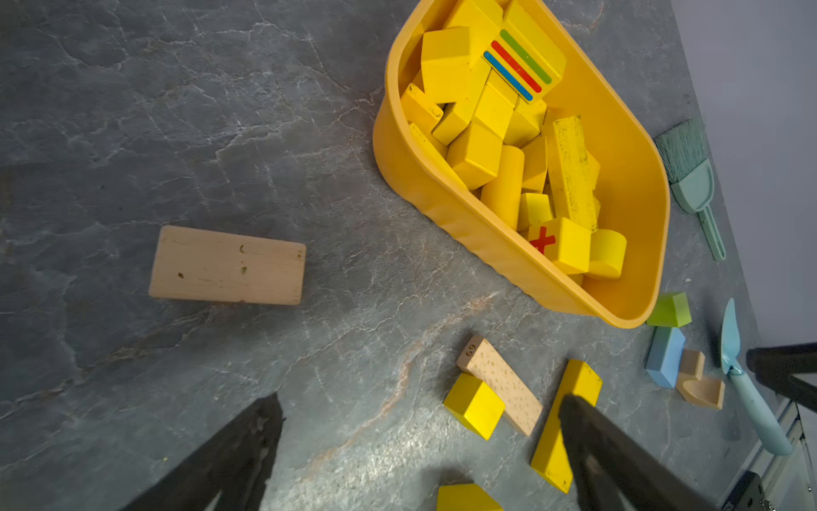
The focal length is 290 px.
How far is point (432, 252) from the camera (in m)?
0.21
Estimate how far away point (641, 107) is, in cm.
38.2
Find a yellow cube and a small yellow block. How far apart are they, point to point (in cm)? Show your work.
Yellow cube: at (447, 45), depth ≈ 17.7 cm
Small yellow block: at (472, 401), depth ≈ 18.1 cm
Difference across the image ≈ 20.8 cm
Depth difference = 18.1 − 17.7 = 0.4 cm
Distance = √(difference across the image² + depth difference²) = √(20.8² + 0.4²) = 20.8 cm
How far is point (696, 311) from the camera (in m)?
0.37
